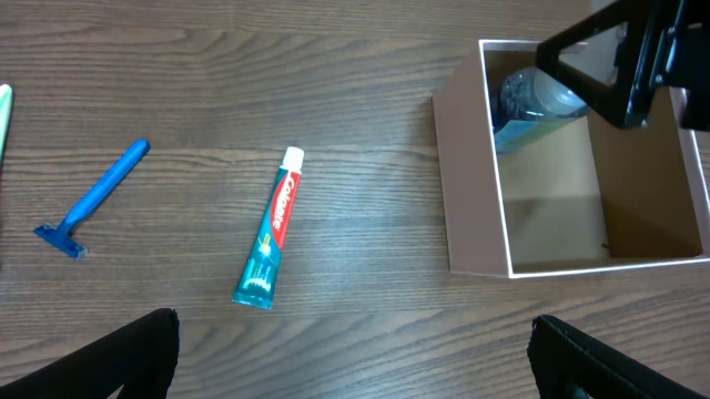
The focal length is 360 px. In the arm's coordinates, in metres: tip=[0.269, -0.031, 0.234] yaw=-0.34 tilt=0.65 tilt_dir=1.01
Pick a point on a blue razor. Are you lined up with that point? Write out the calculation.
Blue razor: at (56, 236)
Going straight down, the gripper lands at: (311, 282)
Error right in the picture ≈ -0.211 m
Error up in the picture ≈ 0.037 m
Picture right, in the arm's axes = (cos(yaw), sin(yaw)) = (cos(-0.34), sin(-0.34)) = (0.943, -0.333)
Picture up, in the arm's axes = (-sin(yaw), cos(yaw)) = (0.333, 0.943)
Move = error right · picture right + error up · picture up = -0.211 · (0.943, -0.333) + 0.037 · (0.333, 0.943) = (-0.187, 0.105) m
Target = tip + move = (0.269, -0.031) + (-0.187, 0.105) = (0.082, 0.074) m
Length of the move = √((-0.187)² + 0.105²) = 0.214 m
Lined up (within 0.02 m)? 0.214 ≥ 0.02, so no
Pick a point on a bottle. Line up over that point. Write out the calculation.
Bottle: at (536, 105)
Going straight down, the gripper lands at: (311, 282)
Error right in the picture ≈ 0.162 m
Error up in the picture ≈ 0.136 m
Picture right, in the arm's axes = (cos(yaw), sin(yaw)) = (cos(-0.34), sin(-0.34)) = (0.943, -0.333)
Picture up, in the arm's axes = (-sin(yaw), cos(yaw)) = (0.333, 0.943)
Move = error right · picture right + error up · picture up = 0.162 · (0.943, -0.333) + 0.136 · (0.333, 0.943) = (0.198, 0.074) m
Target = tip + move = (0.269, -0.031) + (0.198, 0.074) = (0.467, 0.043) m
Length of the move = √(0.198² + 0.074²) = 0.211 m
Lined up before moving (within 0.02 m)? 0.211 ≥ 0.02, so no
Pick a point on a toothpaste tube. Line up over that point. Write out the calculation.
Toothpaste tube: at (257, 284)
Going straight down, the gripper lands at: (311, 282)
Error right in the picture ≈ -0.046 m
Error up in the picture ≈ -0.001 m
Picture right, in the arm's axes = (cos(yaw), sin(yaw)) = (cos(-0.34), sin(-0.34)) = (0.943, -0.333)
Picture up, in the arm's axes = (-sin(yaw), cos(yaw)) = (0.333, 0.943)
Move = error right · picture right + error up · picture up = -0.046 · (0.943, -0.333) + (-0.001) · (0.333, 0.943) = (-0.044, 0.014) m
Target = tip + move = (0.269, -0.031) + (-0.044, 0.014) = (0.225, -0.017) m
Length of the move = √((-0.044)² + 0.014²) = 0.046 m
Lined up before moving (within 0.02 m)? 0.046 ≥ 0.02, so no
